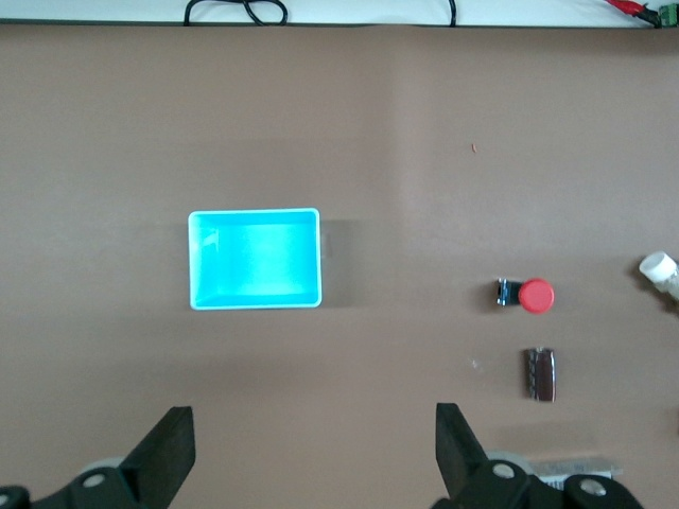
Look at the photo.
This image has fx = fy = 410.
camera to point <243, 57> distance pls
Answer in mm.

Roughly 520 millimetres

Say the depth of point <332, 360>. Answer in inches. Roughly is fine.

Roughly 20 inches

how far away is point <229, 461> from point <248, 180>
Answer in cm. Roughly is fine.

Roughly 36 centimetres

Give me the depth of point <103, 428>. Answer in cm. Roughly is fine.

Roughly 52 centimetres

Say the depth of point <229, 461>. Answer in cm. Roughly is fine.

Roughly 52 centimetres

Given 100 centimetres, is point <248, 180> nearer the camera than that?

Yes

